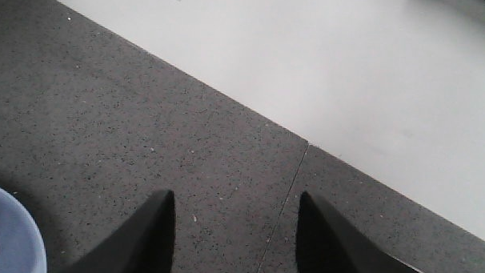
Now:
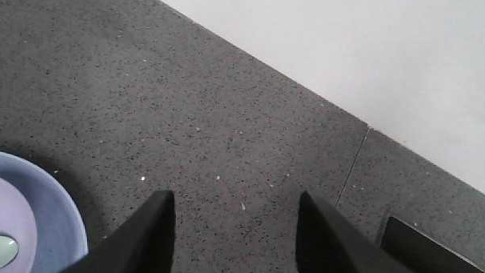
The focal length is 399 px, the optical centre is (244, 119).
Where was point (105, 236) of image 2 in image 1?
[63, 251]
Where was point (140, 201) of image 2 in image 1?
[97, 216]
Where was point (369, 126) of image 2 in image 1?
[309, 143]
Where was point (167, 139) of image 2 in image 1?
[123, 160]
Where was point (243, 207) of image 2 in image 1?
[195, 219]
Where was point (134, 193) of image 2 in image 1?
[90, 210]
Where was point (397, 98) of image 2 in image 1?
[329, 116]
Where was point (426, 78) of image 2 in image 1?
[350, 98]
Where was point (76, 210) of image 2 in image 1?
[35, 227]
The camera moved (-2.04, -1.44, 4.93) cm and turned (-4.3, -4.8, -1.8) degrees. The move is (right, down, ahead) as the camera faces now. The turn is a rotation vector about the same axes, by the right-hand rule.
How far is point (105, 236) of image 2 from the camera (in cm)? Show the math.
Match in image 1: (63, 251)
Lens distortion: small
Corrected for the turn = (63, 251) rotated by (4.3, 4.8, 1.8) degrees = (102, 210)
Parallax in y = 210 − 236 = -26 px
Pixels from centre = 210 − 119 = 91 px
Depth = (focal length × move down − pixels from centre × move ahead) / parallax = (399 × (-1.44) − 91 × 4.93) / (-26) = (-574.56 − 448.63) / (-26) = -1023.19 / (-26) = 39.4 cm
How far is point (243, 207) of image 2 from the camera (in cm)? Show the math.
Match in image 1: (195, 219)
Lens distortion: small
Corrected for the turn = (195, 219) rotated by (4.3, 4.8, 1.8) degrees = (227, 186)
Parallax in y = 186 − 207 = -21 px
Pixels from centre = 186 − 119 = 67 px
Depth = (focal length × move down − pixels from centre × move ahead) / parallax = (399 × (-1.44) − 67 × 4.93) / (-21) = (-574.56 − 330.31) / (-21) = -904.87 / (-21) = 43.1 cm
